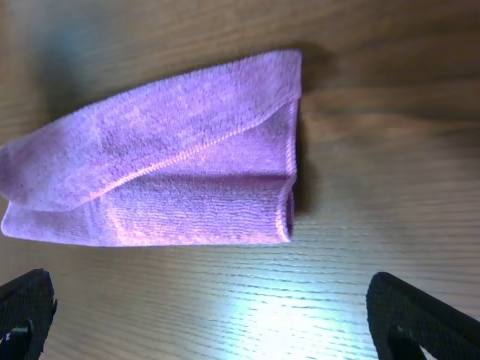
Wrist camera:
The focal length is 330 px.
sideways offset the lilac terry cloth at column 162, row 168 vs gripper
3.2 cm to the left.
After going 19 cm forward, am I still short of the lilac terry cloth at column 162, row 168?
no
